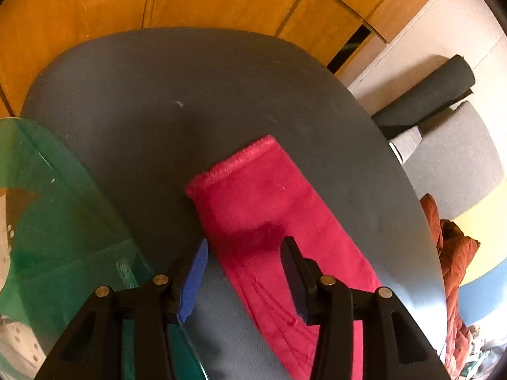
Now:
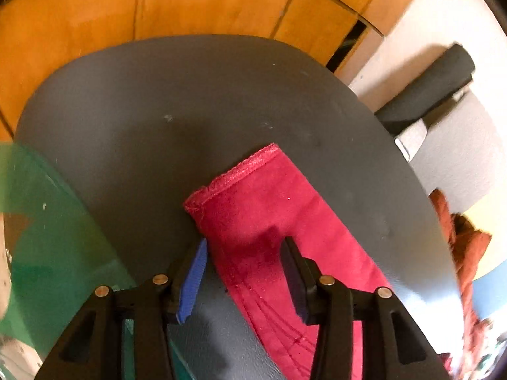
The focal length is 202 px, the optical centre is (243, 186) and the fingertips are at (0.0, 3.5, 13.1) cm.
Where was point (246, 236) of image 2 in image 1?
[244, 222]
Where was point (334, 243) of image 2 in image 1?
[326, 232]
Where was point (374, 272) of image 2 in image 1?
[362, 263]
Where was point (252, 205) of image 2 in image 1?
[250, 192]
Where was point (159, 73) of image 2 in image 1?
[166, 62]
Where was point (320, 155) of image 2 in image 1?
[317, 151]
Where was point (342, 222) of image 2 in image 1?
[334, 215]
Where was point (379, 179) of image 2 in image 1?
[372, 179]
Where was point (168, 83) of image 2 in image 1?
[174, 72]
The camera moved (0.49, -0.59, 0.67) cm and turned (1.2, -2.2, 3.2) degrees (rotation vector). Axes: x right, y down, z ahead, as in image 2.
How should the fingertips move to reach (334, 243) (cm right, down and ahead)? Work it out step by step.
Match in image 1: (326, 232)
Lens distortion: large, but it has little effect on this depth
Without the rotation = (326, 232) rotated by (-1.2, 2.2, -3.2) degrees = (338, 232)
Shift in y = 232 - 243 = -11 px
Pixels from centre = 232 - 186 = 46 px
Depth = (focal length * move down - pixels from centre * move ahead) / shift = (202 * (-0.59) - 46 * 0.67) / (-11) = (-119.18 - 30.82) / (-11) = -150 / (-11) = 13.6 cm
Right of the camera ~ 6.8 cm
Down from the camera ~ 4.3 cm
Offset = (right, down, depth) - fingertips = (6.8, 4.3, 13.6) - (0.0, 3.5, 13.1) = (6.8, 0.8, 0.5) cm
If I closed now, would that point be between the fingertips? no
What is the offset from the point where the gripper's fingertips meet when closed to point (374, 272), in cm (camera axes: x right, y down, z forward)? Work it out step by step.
Match in image 1: (362, 263)
Lens distortion: too large to triangulate
Depth ~ 13.9 cm
Right of the camera ~ 11.5 cm
Down from the camera ~ 7.6 cm
Offset = (right, down, depth) - fingertips = (11.5, 7.6, 13.9) - (0.0, 3.5, 13.1) = (11.5, 4.1, 0.8) cm
If I closed now, would that point be between the fingertips? no
